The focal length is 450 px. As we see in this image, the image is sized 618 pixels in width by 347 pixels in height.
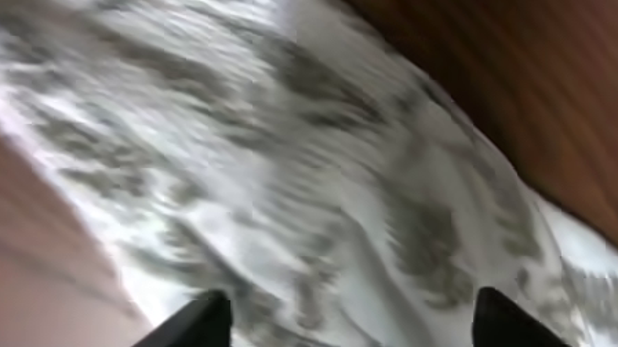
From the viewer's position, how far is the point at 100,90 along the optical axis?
204mm

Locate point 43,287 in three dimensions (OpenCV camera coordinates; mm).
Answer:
(-120, 51, 215)

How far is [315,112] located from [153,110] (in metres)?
0.073

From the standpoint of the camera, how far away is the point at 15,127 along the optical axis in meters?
0.204

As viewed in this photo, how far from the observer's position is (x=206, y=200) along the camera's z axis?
21.4cm

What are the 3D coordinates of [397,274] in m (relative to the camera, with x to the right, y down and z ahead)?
(0.045, 0.051, 0.227)

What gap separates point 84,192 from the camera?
210 millimetres

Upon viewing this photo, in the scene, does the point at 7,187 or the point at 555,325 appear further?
the point at 555,325

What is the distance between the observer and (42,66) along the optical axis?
0.659 ft

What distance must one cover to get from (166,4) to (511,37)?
6.54 inches

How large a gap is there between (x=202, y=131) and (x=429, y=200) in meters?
0.115

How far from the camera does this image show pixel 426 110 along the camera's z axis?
21.7 centimetres

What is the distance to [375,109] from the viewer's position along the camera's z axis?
0.704ft

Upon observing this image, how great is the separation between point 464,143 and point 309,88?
8.2 centimetres

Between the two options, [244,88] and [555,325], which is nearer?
[244,88]

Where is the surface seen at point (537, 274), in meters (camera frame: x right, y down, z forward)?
(0.122, 0.054, 0.232)

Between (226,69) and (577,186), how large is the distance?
191 mm

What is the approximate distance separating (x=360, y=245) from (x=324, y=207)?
0.088 feet

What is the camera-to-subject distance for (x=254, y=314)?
22.3 cm

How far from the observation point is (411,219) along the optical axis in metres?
0.224
